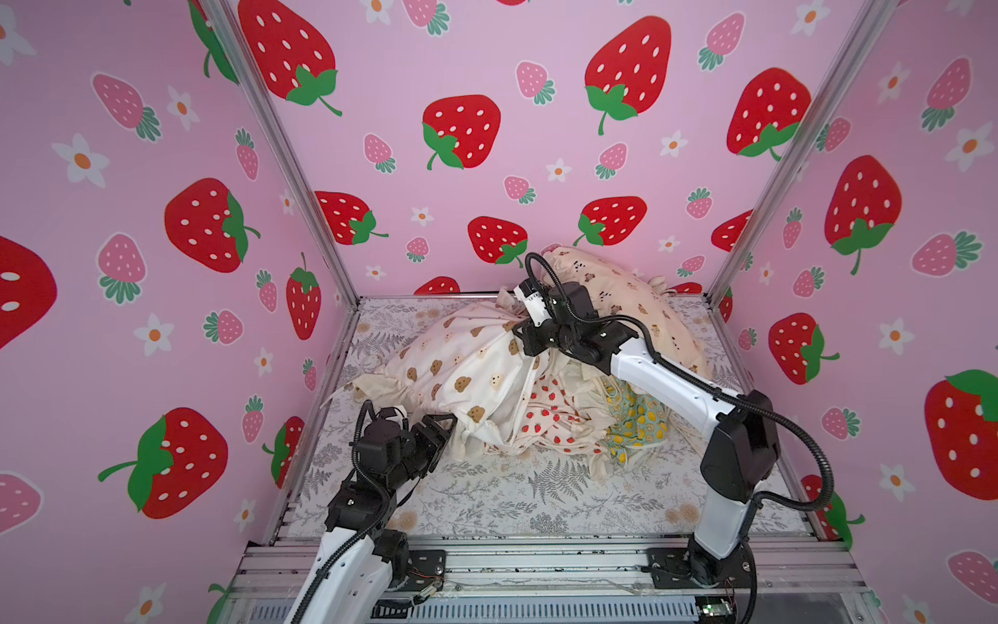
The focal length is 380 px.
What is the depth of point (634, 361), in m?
0.575
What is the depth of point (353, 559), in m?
0.512
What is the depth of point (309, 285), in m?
1.025
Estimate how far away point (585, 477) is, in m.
0.878
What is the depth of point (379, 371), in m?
1.027
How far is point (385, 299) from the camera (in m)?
1.247
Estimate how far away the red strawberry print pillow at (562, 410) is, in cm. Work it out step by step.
Real span: about 19.7 cm
Opposite edges: (558, 452), (566, 368)
Span in pixels = sqrt((566 - 558)^2 + (452 - 368)^2) = 84 px
Distance from the camera = focal length * real span / span in pixels = 380 * 19.7 / 84 = 89.1 cm
